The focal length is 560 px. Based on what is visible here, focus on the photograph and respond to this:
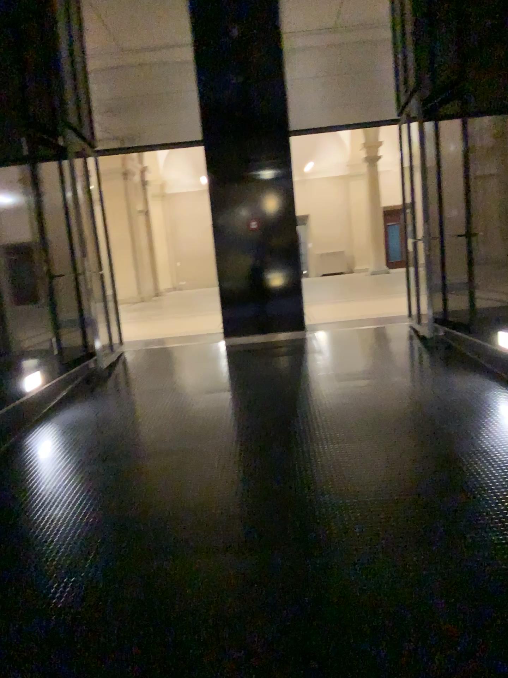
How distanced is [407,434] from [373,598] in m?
1.66

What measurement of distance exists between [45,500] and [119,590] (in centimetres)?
103

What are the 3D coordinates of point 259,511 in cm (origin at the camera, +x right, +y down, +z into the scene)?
(3, 92, 289)

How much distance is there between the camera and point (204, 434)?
400cm

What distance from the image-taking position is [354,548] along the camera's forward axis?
8.19 feet

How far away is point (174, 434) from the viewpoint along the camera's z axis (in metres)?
4.05

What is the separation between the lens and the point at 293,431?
3.90 meters

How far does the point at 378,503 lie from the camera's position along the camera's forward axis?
2863 millimetres

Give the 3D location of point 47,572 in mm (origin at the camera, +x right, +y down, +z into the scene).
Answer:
(-916, 1072, 2512)

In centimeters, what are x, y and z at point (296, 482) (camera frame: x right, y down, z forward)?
(25, 85, 317)

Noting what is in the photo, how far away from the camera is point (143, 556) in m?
2.60

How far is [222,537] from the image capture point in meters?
2.68

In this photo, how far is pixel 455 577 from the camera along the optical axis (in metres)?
2.22

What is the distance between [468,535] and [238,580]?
1.05 meters

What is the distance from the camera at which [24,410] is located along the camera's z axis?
4453mm

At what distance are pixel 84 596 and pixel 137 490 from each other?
3.05 ft

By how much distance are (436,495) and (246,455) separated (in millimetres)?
1213
